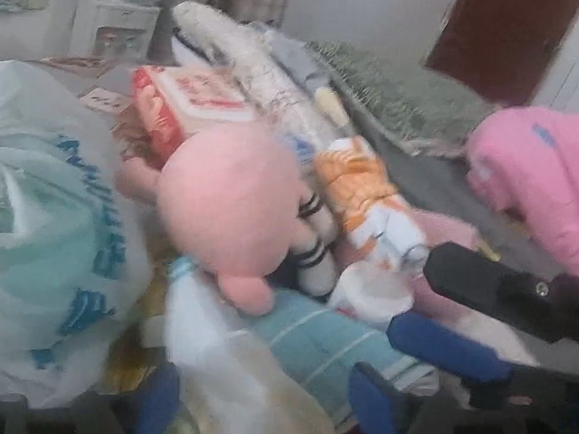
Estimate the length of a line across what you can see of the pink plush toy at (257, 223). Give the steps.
True size ~ 12.5 cm
Edges: (181, 146), (327, 293)
Apparent size = sqrt((327 - 181)**2 + (293 - 146)**2) = 207 px
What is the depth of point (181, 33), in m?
0.599
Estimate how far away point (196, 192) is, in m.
0.237
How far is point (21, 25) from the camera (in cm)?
138.5
